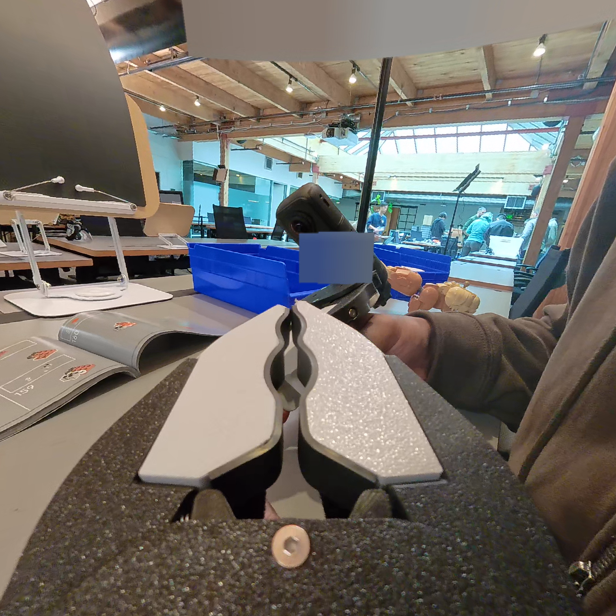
Q: What distance is pixel [124, 247] from the camera at?
A: 182.9 centimetres.
Q: What distance is pixel [15, 193] from the camera at?
A: 46.3 centimetres.
Q: What distance is pixel [118, 89] from the camera at?
A: 62.9 centimetres.
Q: What distance is pixel [582, 55] from the camera at?
A: 451.9 centimetres.
Q: What distance is pixel [77, 120] from the camera at?
A: 56.2 centimetres.
Q: What distance is pixel [613, 544] from the camera at?
A: 13.4 centimetres.
Q: How far away does pixel [131, 127] sit from the point where this was shot?
A: 64.0 centimetres.
